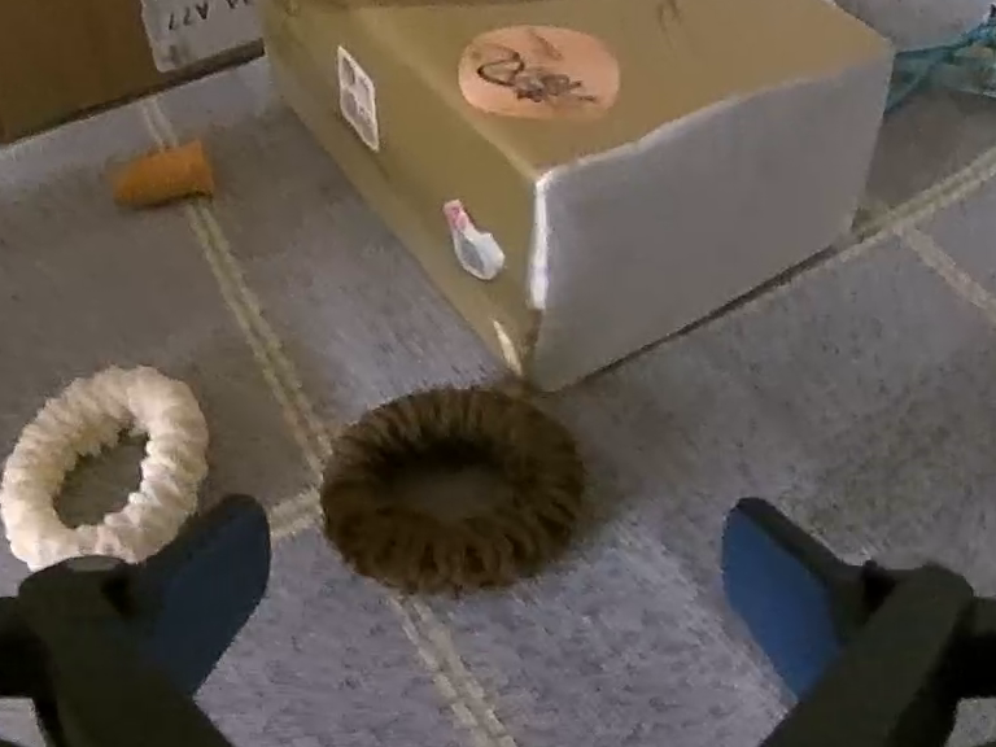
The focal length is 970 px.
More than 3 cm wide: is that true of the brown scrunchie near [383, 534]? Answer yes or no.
yes
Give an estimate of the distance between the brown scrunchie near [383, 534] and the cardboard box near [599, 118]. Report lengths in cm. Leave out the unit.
8.1
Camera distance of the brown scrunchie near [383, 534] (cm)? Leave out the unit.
16.2
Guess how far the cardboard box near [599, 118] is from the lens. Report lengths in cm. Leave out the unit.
16.4
